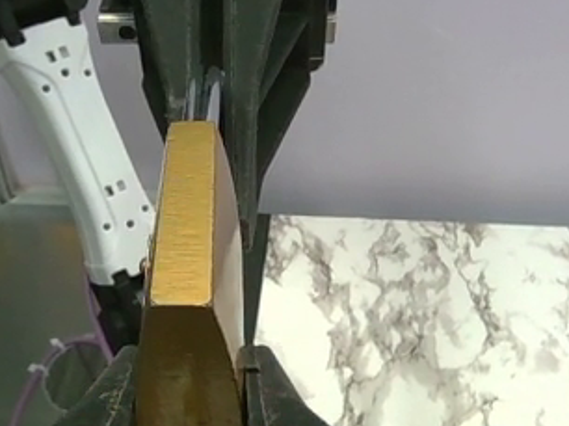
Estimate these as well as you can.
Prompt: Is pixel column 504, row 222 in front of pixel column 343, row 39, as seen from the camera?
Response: Nope.

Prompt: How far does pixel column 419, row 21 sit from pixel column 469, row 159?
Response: 174 mm.

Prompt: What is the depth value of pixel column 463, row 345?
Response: 700 mm.

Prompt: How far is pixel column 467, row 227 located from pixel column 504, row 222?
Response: 71 mm.

